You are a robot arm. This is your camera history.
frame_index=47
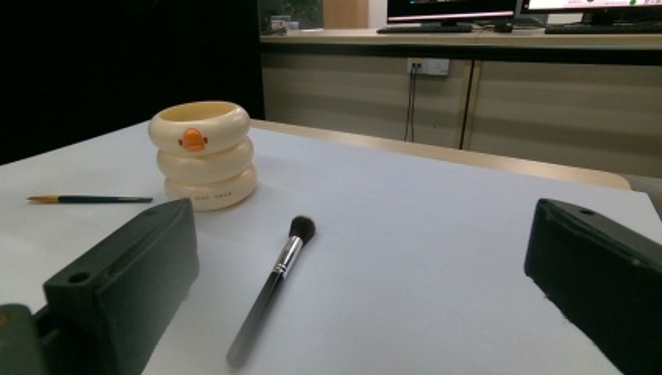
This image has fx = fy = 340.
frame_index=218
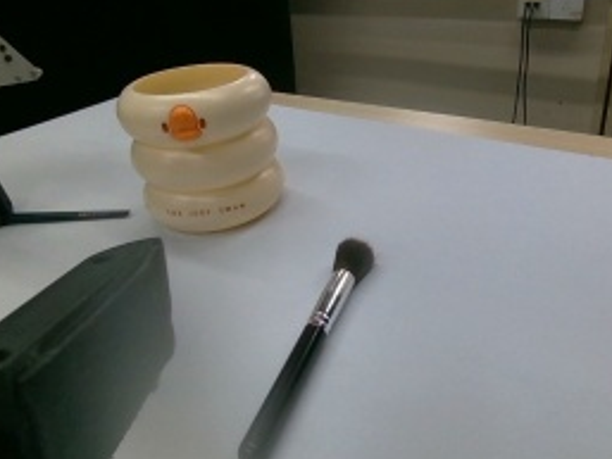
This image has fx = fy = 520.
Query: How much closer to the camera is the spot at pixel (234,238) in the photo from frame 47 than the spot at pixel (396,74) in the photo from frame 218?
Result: 1379 mm.
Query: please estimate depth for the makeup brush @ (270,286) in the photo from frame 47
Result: 251 mm.
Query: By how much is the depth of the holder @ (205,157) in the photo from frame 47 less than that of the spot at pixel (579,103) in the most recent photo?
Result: 1070 mm.
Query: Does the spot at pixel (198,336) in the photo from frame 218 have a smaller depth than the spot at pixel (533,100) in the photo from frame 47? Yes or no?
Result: Yes.
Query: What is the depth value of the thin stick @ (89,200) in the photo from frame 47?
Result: 391 mm.
